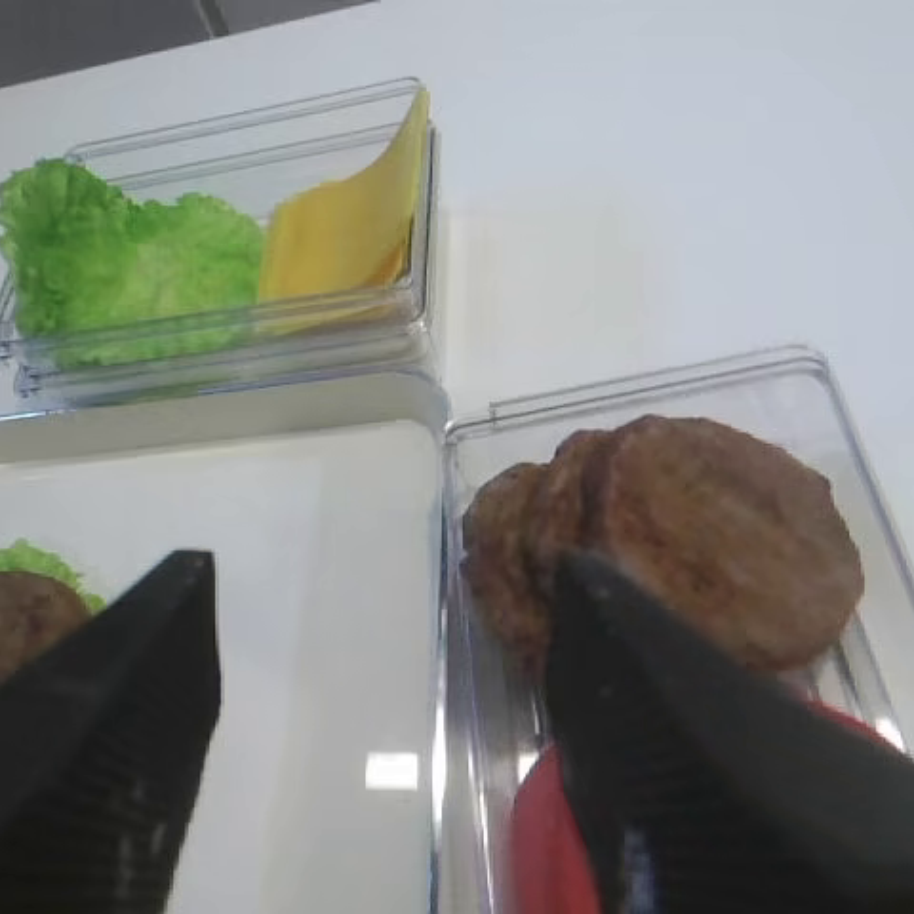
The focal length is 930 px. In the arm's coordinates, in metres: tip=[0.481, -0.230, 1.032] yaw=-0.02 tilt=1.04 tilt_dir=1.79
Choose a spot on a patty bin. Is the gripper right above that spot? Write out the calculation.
Patty bin: pixel (840, 437)
Going straight down, the gripper lands at: (629, 884)
Gap right in the picture ≈ 0.091 m
Gap up in the picture ≈ 0.127 m
Picture right, in the arm's axes = (cos(yaw), sin(yaw)) = (cos(-0.02), sin(-0.02)) = (1.000, -0.020)
Picture up, in the arm's axes = (-sin(yaw), cos(yaw)) = (0.020, 1.000)
Move = gap right × picture right + gap up × picture up = 0.091 × (1.000, -0.020) + 0.127 × (0.020, 1.000) = (0.094, 0.125) m
Target = tip + move = (0.481, -0.230) + (0.094, 0.125) = (0.575, -0.105) m
Distance to move = √(0.094² + 0.125²) = 0.156 m
Lined up (within 0.02 m)? 0.156 ≥ 0.02, so no
